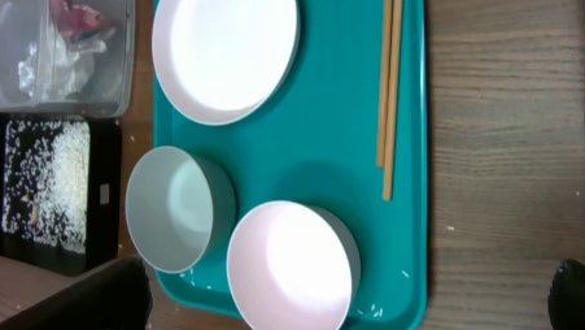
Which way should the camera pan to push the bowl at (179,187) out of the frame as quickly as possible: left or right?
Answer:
right
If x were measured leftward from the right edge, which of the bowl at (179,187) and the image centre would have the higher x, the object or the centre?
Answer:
the object
